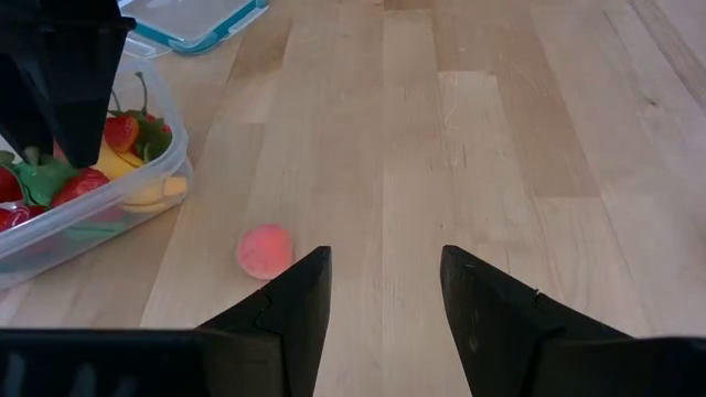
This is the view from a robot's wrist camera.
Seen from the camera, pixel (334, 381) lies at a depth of 18 cm.
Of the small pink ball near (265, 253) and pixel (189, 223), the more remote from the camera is pixel (189, 223).
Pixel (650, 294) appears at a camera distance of 19 cm.
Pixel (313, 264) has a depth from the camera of 9 cm.
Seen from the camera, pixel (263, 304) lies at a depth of 7 cm.
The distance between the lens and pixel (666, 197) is 23 cm.
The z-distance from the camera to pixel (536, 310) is 7 cm.
